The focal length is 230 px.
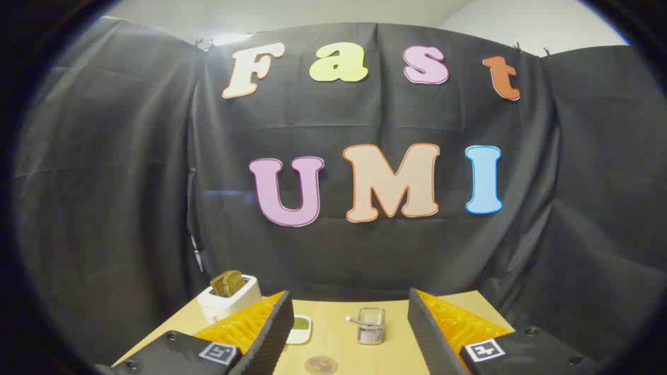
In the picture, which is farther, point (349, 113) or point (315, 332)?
point (349, 113)

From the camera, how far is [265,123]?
33.29 inches

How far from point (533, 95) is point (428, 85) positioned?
59.0 centimetres

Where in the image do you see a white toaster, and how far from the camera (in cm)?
[230,304], 49.3 cm

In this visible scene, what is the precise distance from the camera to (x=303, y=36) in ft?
2.634

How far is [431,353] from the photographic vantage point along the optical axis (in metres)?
0.074

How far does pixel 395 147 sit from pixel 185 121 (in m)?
0.936

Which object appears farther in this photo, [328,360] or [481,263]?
[481,263]

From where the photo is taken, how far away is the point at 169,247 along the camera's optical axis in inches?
30.98

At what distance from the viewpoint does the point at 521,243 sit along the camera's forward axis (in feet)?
2.407

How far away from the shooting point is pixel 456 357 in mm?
54

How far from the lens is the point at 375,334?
19.16 inches

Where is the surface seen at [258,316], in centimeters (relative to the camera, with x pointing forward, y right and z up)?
(10.0, -4.2, -7.7)

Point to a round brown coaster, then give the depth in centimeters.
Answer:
[321,366], 40.8 centimeters

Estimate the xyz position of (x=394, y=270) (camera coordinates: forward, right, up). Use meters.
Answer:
(0.828, 0.234, -0.373)

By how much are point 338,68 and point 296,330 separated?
1.044 meters

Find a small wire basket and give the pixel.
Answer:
(370, 325)

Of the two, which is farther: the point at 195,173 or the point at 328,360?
the point at 195,173

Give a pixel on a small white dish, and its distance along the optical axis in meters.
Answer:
(300,328), 0.567 meters

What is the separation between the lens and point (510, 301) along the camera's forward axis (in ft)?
2.303

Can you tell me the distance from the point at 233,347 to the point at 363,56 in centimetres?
99.2
